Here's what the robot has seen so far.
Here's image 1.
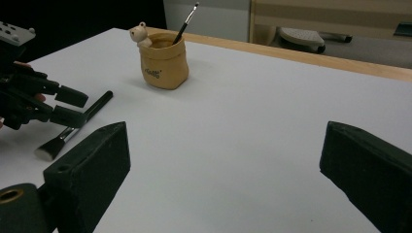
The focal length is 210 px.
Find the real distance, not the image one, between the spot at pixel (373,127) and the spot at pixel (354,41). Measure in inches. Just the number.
82.9

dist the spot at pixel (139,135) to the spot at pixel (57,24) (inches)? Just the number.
41.2

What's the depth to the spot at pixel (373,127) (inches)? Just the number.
10.7

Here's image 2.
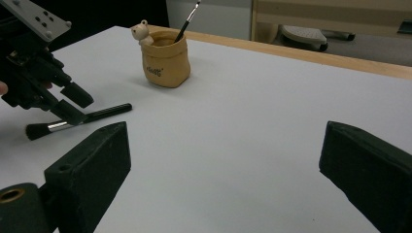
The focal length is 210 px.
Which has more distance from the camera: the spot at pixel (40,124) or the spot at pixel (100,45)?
spot at pixel (100,45)

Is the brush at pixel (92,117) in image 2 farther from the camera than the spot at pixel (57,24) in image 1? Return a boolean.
false

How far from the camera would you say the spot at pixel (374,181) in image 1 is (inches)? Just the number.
2.7

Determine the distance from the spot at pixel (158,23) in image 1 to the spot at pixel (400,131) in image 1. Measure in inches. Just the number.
62.7

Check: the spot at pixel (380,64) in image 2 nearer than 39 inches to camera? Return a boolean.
true

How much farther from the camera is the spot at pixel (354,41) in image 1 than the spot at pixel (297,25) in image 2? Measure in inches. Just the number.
20.9

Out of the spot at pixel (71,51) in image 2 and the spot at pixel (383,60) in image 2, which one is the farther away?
spot at pixel (383,60) in image 2

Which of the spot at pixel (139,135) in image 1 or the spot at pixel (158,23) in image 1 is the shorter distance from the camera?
spot at pixel (139,135) in image 1

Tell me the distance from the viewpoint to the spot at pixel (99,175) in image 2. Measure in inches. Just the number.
2.7

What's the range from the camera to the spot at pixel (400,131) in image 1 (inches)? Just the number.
10.3

